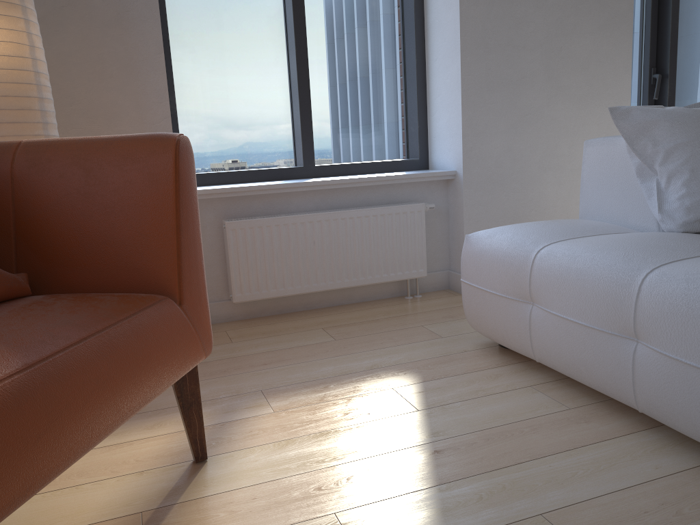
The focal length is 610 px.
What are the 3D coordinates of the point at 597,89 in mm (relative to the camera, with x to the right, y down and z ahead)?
(1244, -873, 3053)

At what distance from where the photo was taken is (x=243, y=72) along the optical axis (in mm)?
2895

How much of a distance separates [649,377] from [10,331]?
136cm

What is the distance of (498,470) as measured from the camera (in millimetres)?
1379

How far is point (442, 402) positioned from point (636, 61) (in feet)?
9.58

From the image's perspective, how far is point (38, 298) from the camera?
1229 mm

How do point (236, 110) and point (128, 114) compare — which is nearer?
point (128, 114)

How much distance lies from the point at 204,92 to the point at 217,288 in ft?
3.05

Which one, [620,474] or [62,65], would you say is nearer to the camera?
[620,474]

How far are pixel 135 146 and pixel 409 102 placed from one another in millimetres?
2071

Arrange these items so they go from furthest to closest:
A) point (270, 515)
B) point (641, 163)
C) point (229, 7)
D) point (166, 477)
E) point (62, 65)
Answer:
point (229, 7), point (62, 65), point (641, 163), point (166, 477), point (270, 515)

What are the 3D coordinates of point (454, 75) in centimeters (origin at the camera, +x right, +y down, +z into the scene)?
(49, -87, 283)

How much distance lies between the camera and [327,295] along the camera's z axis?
2867 millimetres

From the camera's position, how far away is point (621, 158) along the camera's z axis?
213 centimetres

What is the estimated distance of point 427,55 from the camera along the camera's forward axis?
10.0ft

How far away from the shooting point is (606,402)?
1.69 metres

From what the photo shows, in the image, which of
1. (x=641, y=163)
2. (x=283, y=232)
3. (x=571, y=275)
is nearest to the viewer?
(x=571, y=275)

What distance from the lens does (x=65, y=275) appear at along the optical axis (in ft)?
4.48

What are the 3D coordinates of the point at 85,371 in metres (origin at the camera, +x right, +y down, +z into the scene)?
(-0.44, 0.18, 1.00)

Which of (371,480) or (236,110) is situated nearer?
(371,480)

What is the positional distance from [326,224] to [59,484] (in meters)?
1.57

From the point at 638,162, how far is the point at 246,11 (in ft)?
6.16

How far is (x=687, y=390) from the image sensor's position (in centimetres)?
135
